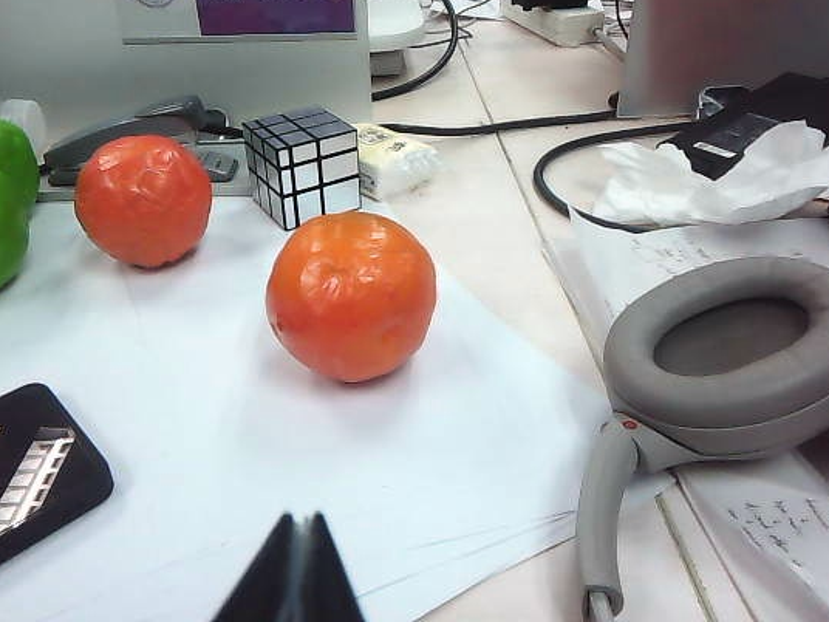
1. If the power strip is the target, which direction of camera turn would worsen the aim, left or right?
left
2. If you rotated the image a half turn, which side of the orange-red round fruit at (351, 282) would the power strip be on, right or left?
left
3. If a robot cleared objects in order of distance from the camera, nearest first, would the power strip be cleared before the orange-red round fruit at (351, 282)?
no
4. Reading the photo as a north-up map, which of the power strip or the orange-red round fruit at (351, 282) would you reach first when walking in from its northern edge?
the power strip
